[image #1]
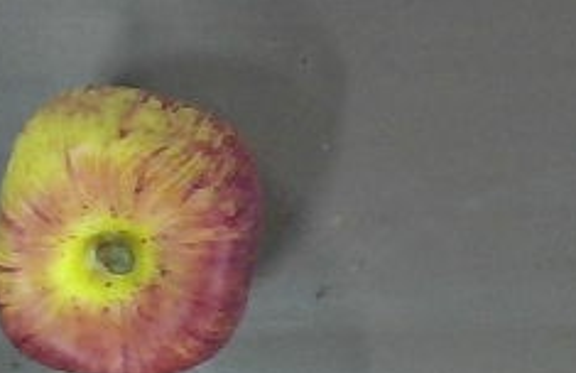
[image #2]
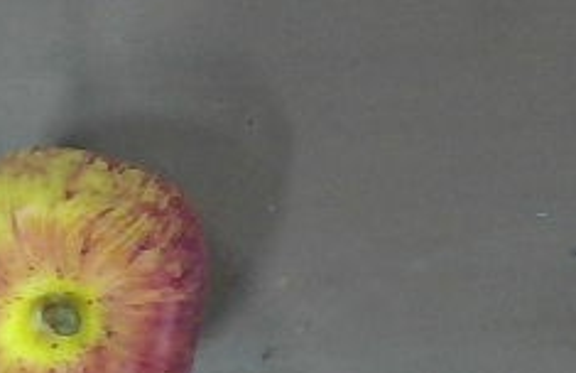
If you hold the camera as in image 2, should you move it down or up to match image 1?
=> Down.
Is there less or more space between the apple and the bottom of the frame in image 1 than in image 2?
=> More.
